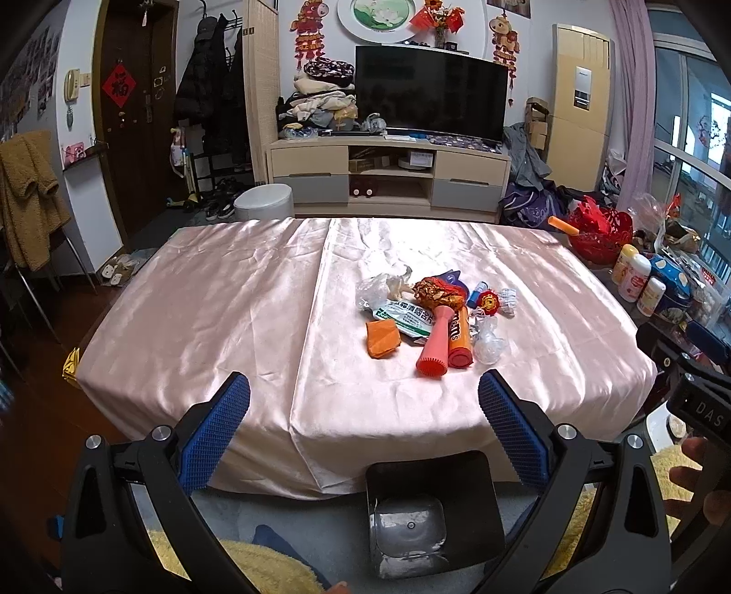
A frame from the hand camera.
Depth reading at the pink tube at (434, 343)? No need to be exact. 32 cm.
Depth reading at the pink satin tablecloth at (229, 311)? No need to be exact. 40 cm.
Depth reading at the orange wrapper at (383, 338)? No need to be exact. 35 cm.
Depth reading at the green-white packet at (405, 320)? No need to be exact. 38 cm.
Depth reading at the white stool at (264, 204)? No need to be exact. 124 cm.
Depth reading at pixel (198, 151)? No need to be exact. 170 cm.
